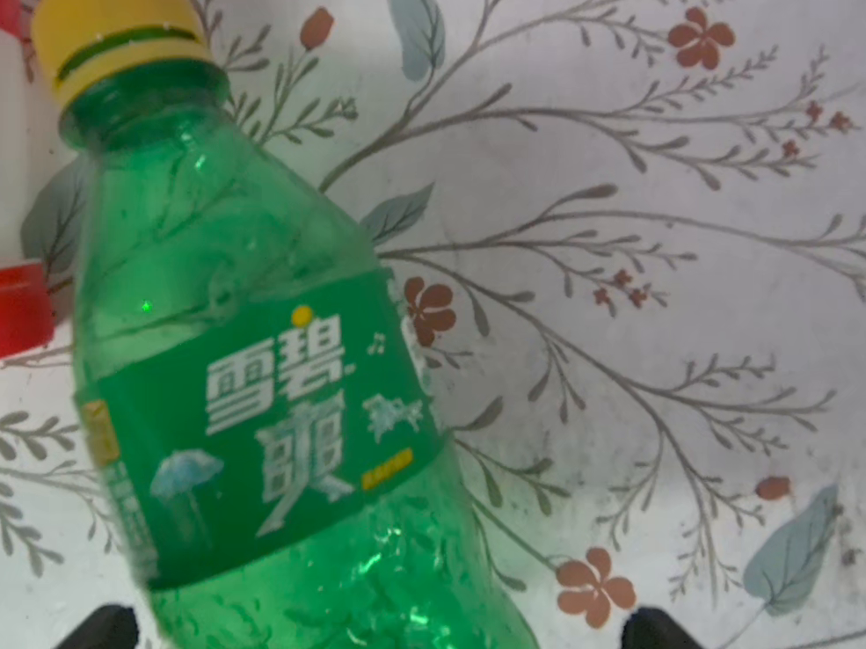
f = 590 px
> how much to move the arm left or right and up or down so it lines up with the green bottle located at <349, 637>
0.4 centimetres left and 0.9 centimetres up
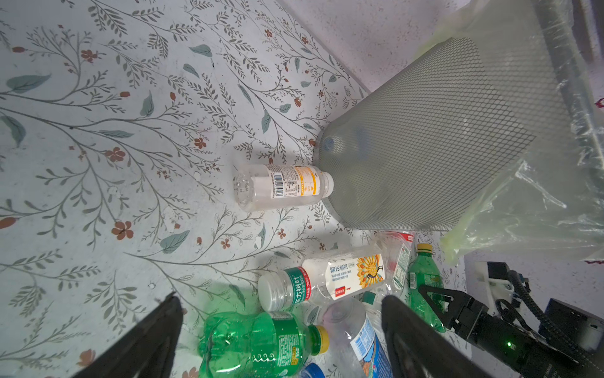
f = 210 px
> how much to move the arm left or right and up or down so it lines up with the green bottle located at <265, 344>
1.8 centimetres left and 14.7 centimetres down
